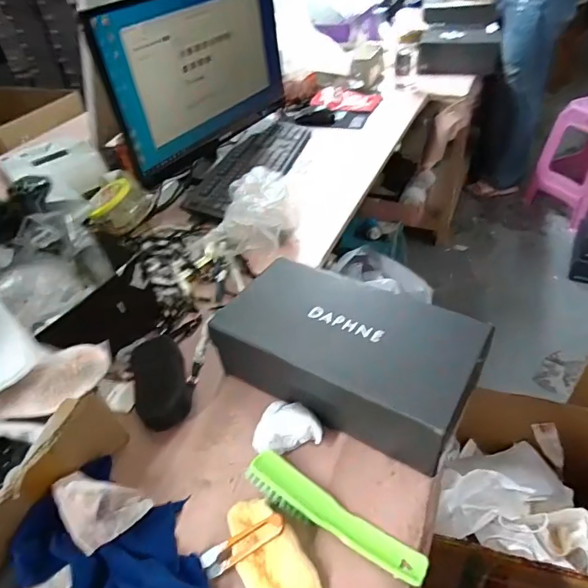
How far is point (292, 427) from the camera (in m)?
0.497
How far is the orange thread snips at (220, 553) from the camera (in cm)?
42.4
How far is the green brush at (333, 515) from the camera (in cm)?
43.8
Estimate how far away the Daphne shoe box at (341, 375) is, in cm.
54.4
